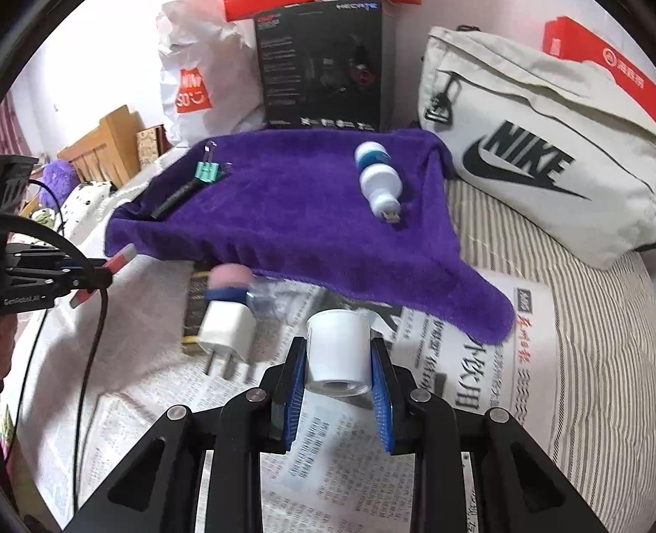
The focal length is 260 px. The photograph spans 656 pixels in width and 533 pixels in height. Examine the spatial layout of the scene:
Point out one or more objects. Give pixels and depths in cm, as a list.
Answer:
- white plug (226, 329): 13.7 cm
- white cylinder (338, 350): 10.0 cm

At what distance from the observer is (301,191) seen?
261 millimetres

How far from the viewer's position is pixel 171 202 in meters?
0.26

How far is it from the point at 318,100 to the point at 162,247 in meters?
0.32

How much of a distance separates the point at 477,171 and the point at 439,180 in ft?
0.25

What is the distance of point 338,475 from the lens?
0.10 meters

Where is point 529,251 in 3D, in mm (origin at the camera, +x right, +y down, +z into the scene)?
(188, -17, 195)

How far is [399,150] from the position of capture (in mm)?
277

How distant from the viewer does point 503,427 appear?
5.2 centimetres

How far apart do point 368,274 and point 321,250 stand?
3.2 cm

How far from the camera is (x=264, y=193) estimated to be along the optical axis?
0.27 meters

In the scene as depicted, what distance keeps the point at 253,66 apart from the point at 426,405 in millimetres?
506

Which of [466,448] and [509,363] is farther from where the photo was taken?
[509,363]

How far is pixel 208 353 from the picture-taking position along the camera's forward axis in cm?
15.1

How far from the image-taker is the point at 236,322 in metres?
0.14

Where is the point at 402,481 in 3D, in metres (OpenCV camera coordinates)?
(0.036, 0.105, 0.093)

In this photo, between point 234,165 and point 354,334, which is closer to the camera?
point 354,334

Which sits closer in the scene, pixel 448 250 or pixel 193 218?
pixel 448 250
